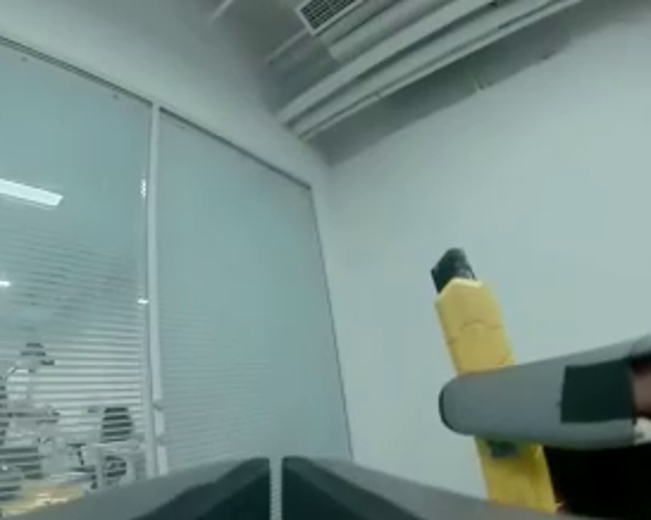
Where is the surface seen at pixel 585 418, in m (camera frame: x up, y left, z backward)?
(-0.047, -0.083, -0.096)

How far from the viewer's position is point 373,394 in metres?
1.821

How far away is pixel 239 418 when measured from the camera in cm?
122.2

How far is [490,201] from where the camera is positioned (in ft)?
6.026

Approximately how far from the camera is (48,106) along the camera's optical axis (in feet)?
3.052

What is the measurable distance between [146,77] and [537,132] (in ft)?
6.367

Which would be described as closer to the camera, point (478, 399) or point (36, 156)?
point (478, 399)

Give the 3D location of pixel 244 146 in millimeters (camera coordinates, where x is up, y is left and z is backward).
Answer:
(572, 394, -1729)

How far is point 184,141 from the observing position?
1414 mm

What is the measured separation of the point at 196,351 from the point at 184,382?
11.9 cm

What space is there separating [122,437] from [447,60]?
7.544 ft

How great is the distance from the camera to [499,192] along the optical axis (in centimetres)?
182.6

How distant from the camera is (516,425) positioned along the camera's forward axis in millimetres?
116

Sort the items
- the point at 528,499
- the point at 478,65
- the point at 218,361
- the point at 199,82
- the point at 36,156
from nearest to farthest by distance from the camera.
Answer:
the point at 528,499
the point at 36,156
the point at 218,361
the point at 199,82
the point at 478,65

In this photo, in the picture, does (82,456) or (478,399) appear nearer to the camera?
(478,399)

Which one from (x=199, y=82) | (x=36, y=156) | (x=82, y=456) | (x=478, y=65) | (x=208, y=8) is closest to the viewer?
(x=82, y=456)

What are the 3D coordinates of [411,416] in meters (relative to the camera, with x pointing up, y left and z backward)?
(-0.772, -0.444, -1.701)

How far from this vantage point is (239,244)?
4.963ft

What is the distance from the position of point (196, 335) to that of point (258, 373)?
0.330 m

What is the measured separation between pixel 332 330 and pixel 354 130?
136.9 cm

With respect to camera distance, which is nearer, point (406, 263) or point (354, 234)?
point (406, 263)

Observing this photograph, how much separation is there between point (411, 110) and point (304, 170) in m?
0.801

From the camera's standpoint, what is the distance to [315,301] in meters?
1.878
